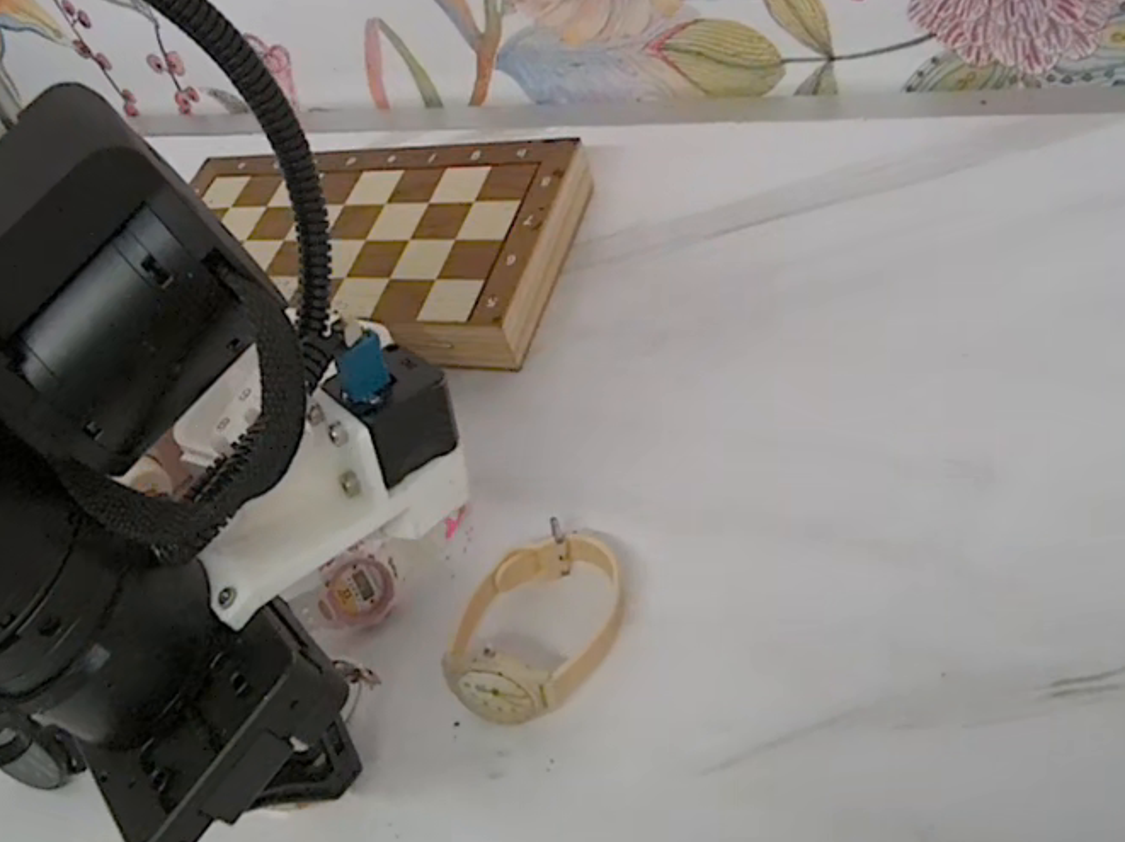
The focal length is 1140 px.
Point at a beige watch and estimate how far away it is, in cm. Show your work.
Pixel: (502, 686)
Edges: (473, 712), (602, 541)
Size in the image = sqrt((602 - 473)^2 + (712 - 541)^2) = 214 px
Real size ≈ 7.8 cm
Depth = focal length * real size / size in the image = 1140 * 7.8 / 214 = 41.6 cm
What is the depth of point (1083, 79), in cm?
53.0
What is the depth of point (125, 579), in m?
0.286
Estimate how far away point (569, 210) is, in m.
0.550
